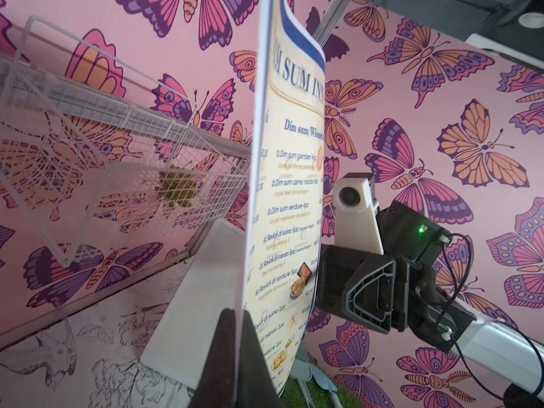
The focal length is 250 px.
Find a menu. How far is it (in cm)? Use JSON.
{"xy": [283, 231], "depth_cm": 12.3}
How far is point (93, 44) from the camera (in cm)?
29.7
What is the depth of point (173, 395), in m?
0.472
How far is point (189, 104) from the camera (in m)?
0.488
